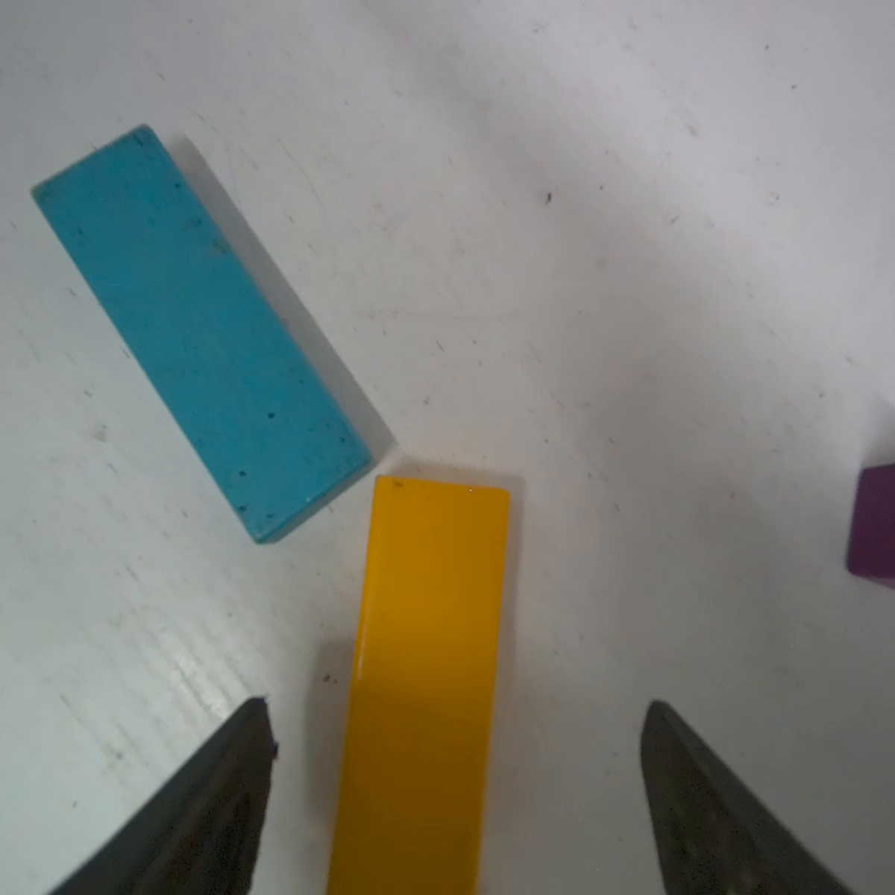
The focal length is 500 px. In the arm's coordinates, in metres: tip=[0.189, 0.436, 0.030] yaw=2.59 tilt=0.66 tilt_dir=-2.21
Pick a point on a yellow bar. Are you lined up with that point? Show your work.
Yellow bar: pixel (424, 658)
Going straight down, the gripper lands at: (448, 722)
Offset right in the image: about -0.005 m
Offset up in the image: about 0.011 m
Image right, in the arm's axes = (cos(yaw), sin(yaw)) = (cos(2.59), sin(2.59)) = (-0.852, 0.524)
Image up, in the arm's axes = (-sin(yaw), cos(yaw)) = (-0.524, -0.852)
Move = offset right * image right + offset up * image up = -0.005 * (-0.852, 0.524) + 0.011 * (-0.524, -0.852) = (-0.002, -0.012) m
New position = tip + move = (0.189, 0.436) + (-0.002, -0.012) = (0.187, 0.424) m
Length of the move = sqrt((-0.002)^2 + (-0.012)^2) = 0.012 m
Lined up (within 0.02 m)? 0.012 < 0.02, so yes
